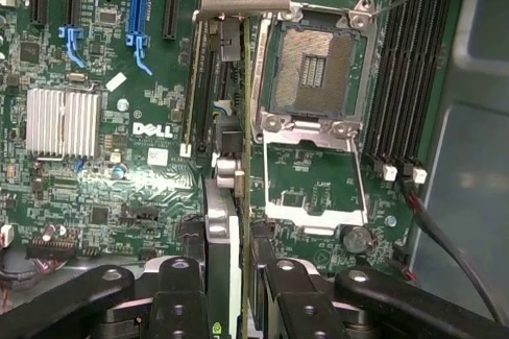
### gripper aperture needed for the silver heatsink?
Approx. 5cm

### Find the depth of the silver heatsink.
Approx. 26cm

